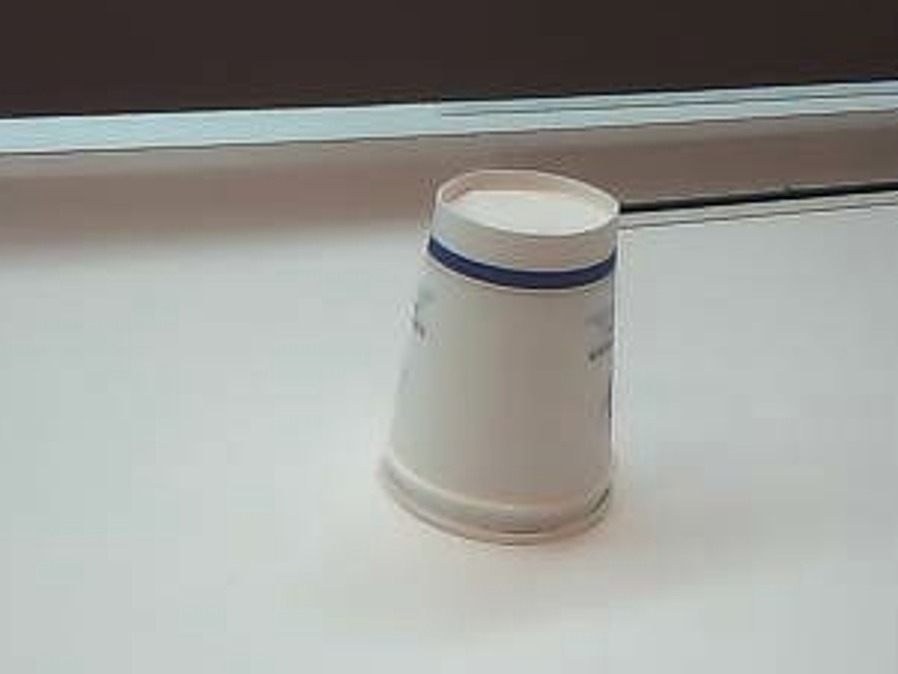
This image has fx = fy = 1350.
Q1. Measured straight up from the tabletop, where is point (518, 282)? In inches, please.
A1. 3.2

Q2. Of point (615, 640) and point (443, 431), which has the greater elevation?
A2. point (443, 431)

